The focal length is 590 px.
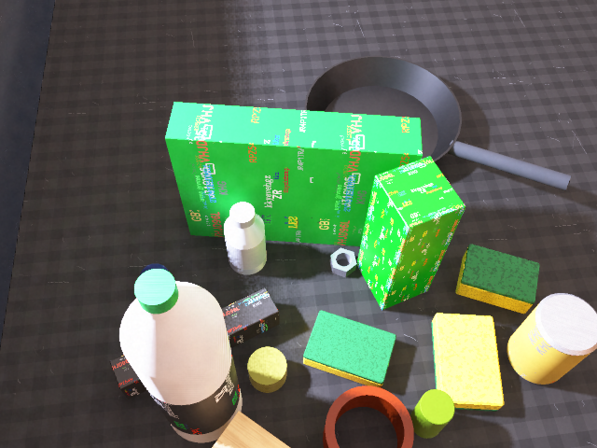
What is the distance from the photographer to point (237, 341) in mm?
728

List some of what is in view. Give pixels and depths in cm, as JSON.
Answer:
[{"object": "box", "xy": [407, 231], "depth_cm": 60.3}, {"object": "sponge", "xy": [498, 278], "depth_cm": 75.3}, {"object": "nut", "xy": [342, 256], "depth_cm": 80.0}, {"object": "can", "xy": [554, 338], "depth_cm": 63.3}]

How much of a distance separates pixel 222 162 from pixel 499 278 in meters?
0.381

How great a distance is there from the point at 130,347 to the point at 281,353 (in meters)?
0.256

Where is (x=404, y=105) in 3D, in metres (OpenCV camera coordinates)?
(0.173, -0.193, 0.958)

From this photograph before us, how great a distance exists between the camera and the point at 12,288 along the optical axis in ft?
2.547

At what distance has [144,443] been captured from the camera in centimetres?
67.4

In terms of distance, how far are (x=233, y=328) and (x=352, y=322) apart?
5.74 inches

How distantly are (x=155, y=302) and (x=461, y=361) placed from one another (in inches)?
16.51

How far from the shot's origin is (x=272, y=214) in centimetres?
76.4

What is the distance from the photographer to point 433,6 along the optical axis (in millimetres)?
1102

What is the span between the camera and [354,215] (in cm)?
75.2

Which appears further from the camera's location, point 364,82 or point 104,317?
point 364,82

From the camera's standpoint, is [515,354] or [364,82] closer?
[515,354]

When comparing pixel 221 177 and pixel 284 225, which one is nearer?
pixel 221 177

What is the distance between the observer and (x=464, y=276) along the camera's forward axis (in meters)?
0.754

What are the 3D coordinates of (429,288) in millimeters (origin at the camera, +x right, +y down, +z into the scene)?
(175, 87, 785)

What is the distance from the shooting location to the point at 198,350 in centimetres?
47.8
